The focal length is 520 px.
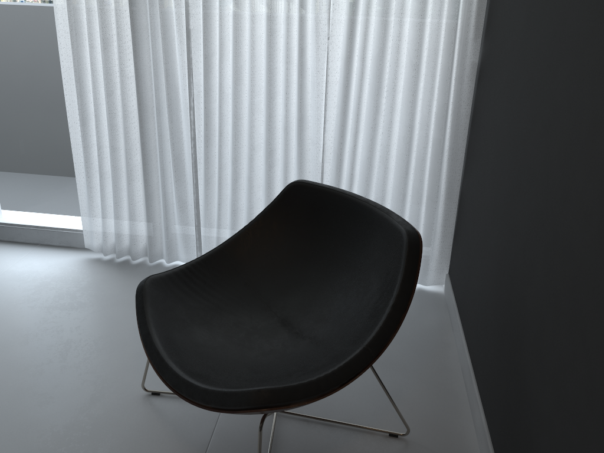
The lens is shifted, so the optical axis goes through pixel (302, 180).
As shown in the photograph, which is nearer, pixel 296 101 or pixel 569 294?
pixel 569 294

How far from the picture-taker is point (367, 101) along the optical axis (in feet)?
7.53

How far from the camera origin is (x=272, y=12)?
2.16m

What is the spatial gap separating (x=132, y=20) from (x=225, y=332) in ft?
4.51

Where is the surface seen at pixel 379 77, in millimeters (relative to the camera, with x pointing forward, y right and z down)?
(2185, 325, -430)

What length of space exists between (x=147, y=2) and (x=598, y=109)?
1.89 meters

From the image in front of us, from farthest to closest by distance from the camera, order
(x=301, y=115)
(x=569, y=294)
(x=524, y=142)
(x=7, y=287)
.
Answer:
(x=7, y=287), (x=301, y=115), (x=524, y=142), (x=569, y=294)

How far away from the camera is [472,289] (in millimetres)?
1964

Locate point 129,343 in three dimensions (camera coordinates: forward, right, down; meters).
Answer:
(2.09, -0.69, 0.66)

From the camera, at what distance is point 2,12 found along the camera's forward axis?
8.11 feet

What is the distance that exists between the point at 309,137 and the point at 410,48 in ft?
1.90

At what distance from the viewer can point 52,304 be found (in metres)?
2.32

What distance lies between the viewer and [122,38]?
231cm

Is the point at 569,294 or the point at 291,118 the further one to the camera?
the point at 291,118

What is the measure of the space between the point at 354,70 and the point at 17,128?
1.75 meters

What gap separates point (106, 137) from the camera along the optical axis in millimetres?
2518

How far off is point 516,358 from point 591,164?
0.63 metres

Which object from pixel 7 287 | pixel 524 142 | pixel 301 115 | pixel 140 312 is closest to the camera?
pixel 524 142

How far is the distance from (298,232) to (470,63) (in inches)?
39.6

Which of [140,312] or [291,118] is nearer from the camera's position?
[140,312]

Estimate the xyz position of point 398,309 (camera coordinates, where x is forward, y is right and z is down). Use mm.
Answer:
(1461, 270, 364)

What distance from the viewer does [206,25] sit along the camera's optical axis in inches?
86.4

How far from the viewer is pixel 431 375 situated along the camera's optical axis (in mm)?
1972
